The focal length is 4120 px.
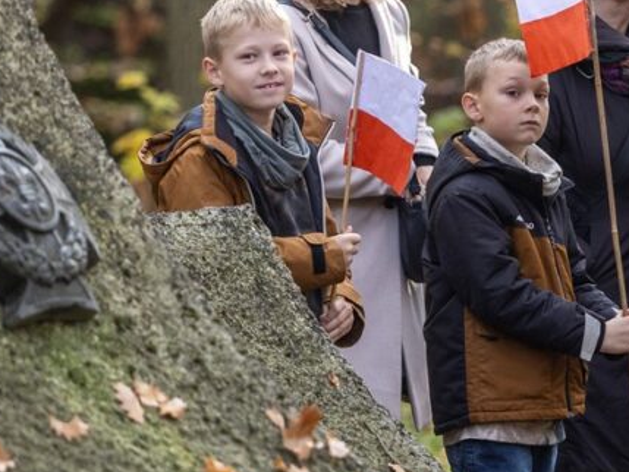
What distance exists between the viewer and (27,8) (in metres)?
9.81

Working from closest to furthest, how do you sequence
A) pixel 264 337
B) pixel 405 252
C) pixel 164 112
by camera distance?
pixel 264 337, pixel 405 252, pixel 164 112

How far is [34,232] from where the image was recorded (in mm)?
8833

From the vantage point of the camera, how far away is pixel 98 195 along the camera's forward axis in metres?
9.58

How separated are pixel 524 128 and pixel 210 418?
94.5 inches

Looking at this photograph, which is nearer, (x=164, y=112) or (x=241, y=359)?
(x=241, y=359)

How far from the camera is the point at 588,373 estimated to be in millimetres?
12098

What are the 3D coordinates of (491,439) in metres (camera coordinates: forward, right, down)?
(11.24, 0.48, 0.55)

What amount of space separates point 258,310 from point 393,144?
1301mm

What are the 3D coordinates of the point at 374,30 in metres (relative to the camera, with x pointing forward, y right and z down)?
(12.18, 0.18, -0.61)

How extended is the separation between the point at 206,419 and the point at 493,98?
2.42 metres

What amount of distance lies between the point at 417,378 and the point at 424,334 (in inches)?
12.8

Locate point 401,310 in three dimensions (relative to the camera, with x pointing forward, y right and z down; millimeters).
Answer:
(11939, 251, 215)

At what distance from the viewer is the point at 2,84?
9.51 meters

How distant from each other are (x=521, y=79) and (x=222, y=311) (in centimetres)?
151

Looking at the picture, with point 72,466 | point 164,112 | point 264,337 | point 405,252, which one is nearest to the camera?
point 72,466

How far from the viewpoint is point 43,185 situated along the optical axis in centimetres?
895

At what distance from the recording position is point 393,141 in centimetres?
1144

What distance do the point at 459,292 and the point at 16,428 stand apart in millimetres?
3033

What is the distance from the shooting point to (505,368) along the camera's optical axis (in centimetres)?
1118

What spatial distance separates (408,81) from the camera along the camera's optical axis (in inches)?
449

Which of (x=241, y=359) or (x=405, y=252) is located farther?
(x=405, y=252)

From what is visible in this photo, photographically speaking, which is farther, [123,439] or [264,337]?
[264,337]
